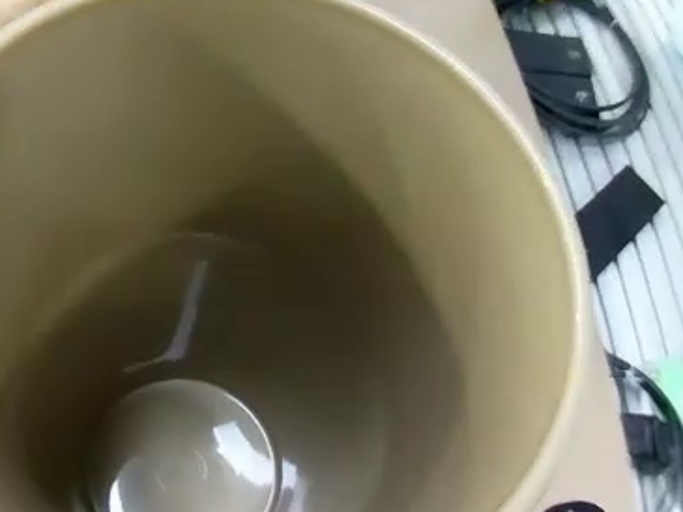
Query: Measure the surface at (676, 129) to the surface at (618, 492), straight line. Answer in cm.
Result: About 48.6 centimetres
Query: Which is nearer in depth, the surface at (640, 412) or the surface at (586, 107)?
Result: The surface at (640, 412)
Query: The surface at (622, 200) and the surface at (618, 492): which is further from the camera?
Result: The surface at (622, 200)
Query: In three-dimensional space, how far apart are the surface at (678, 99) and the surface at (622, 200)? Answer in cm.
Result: About 20.2 centimetres
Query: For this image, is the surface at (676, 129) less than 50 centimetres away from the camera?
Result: No
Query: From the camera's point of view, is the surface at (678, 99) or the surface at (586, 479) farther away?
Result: The surface at (678, 99)
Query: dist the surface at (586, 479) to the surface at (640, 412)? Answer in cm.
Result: About 18.1 centimetres
